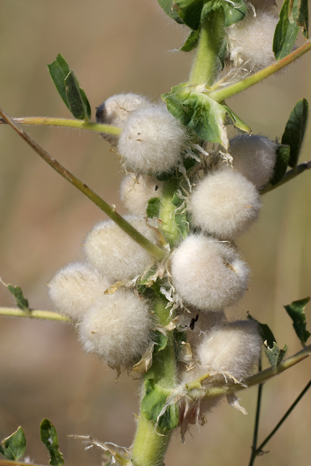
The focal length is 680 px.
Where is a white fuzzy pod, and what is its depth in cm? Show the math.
Position in the image: (209, 273)
Edge pixels: (175, 249), (241, 297)
Apparent size = √((241 - 175)² + (297 - 249)²) = 82 px
Real size ≈ 2.0 cm
Distance = focal length × real size / apparent size = 680 × 2.0 / 82 = 16.6 cm
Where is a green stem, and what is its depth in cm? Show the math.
Position in the image: (208, 50)
Edge pixels: (201, 83), (217, 10)
Apparent size = √((217 - 201)² + (83 - 10)²) = 75 px
Real size ≈ 2.0 cm
Distance = focal length × real size / apparent size = 680 × 2.0 / 75 = 18.1 cm
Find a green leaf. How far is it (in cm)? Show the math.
Position in the image: (202, 114)
Edge pixels: (163, 94), (250, 132)
Apparent size = √((250 - 163)² + (132 - 94)²) = 95 px
Real size ≈ 2.4 cm
Distance = focal length × real size / apparent size = 680 × 2.4 / 95 = 17.2 cm
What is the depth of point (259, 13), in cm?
17.6
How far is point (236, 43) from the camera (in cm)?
17.6
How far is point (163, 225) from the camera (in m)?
0.183
